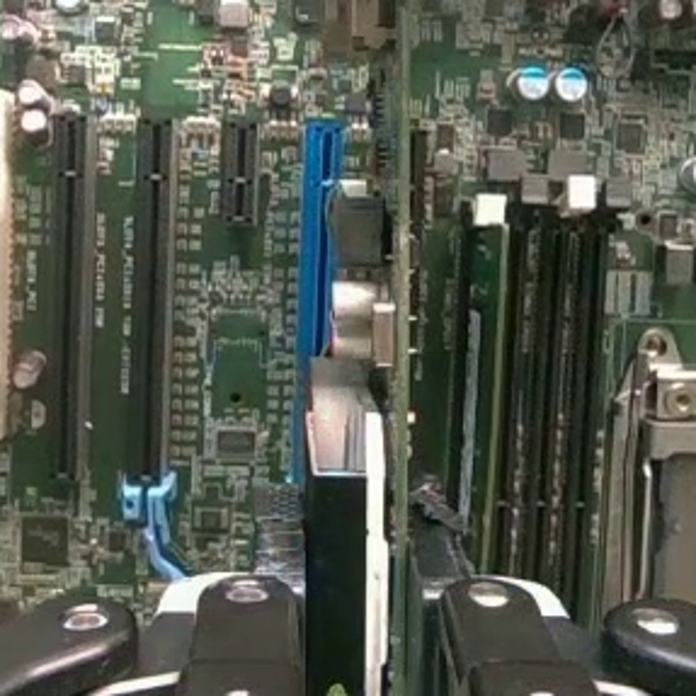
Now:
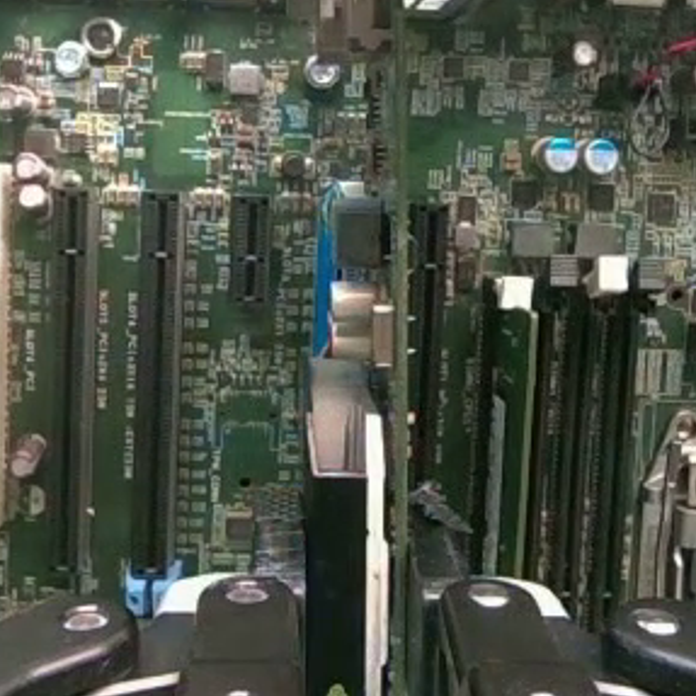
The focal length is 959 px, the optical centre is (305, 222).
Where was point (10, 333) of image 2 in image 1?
[13, 254]
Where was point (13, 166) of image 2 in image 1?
[15, 94]
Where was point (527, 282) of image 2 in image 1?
[500, 199]
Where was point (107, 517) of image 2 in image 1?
[105, 430]
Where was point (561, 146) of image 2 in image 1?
[533, 75]
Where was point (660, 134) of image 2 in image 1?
[627, 64]
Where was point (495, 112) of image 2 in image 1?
[472, 45]
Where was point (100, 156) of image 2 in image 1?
[98, 86]
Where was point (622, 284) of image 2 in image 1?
[590, 203]
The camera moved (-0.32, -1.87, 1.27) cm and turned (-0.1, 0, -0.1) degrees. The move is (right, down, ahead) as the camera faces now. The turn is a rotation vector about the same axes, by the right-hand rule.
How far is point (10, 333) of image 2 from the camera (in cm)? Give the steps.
Match in image 1: (13, 254)
Lens distortion: small
Without the rotation = (13, 254) rotated by (0.1, 0, 0.1) degrees = (13, 252)
Parallax in y = 252 - 333 = -81 px
Pixels from centre = 252 - 222 = 30 px
Depth = (focal length × move down - pixels from centre × move ahead) / parallax = (959 × (-1.87) - 30 × 1.27) / (-81) = (-1793.33 - 38.1) / (-81) = -1831.43 / (-81) = 22.6 cm
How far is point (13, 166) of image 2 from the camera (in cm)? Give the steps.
Match in image 1: (15, 94)
Lens distortion: small
Without the rotation = (15, 94) rotated by (0.1, 0, 0.1) degrees = (15, 92)
Parallax in y = 92 - 166 = -74 px
Pixels from centre = 92 - 222 = -130 px
Depth = (focal length × move down - pixels from centre × move ahead) / parallax = (959 × (-1.87) - (-130) × 1.27) / (-74) = (-1793.33 - (-165.1)) / (-74) = -1628.23 / (-74) = 22.0 cm
